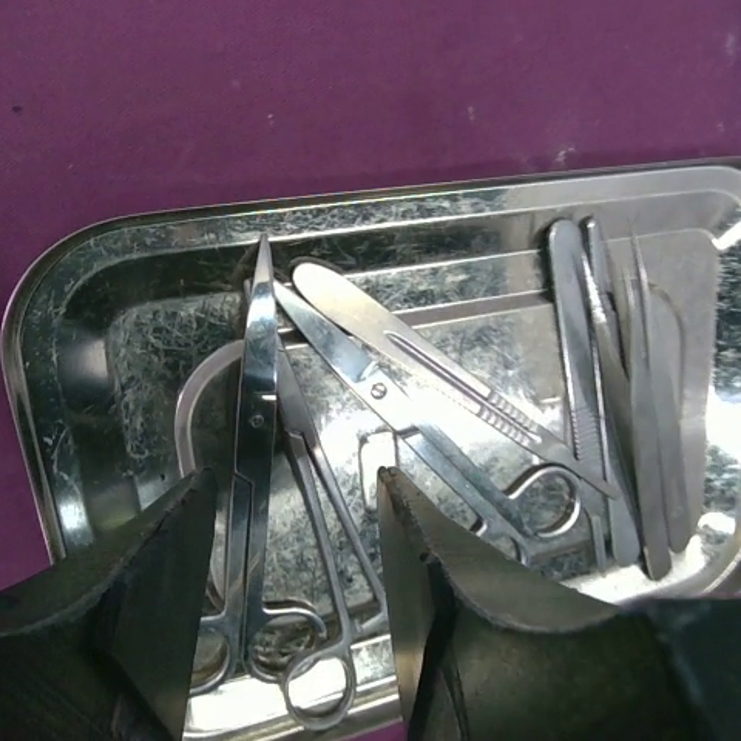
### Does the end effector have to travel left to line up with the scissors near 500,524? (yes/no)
No

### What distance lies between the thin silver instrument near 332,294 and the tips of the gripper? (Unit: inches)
2.0 in

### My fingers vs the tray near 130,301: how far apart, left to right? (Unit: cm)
4.2 cm left

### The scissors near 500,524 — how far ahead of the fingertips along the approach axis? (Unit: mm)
14 mm

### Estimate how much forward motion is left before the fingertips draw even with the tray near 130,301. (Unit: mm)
35 mm

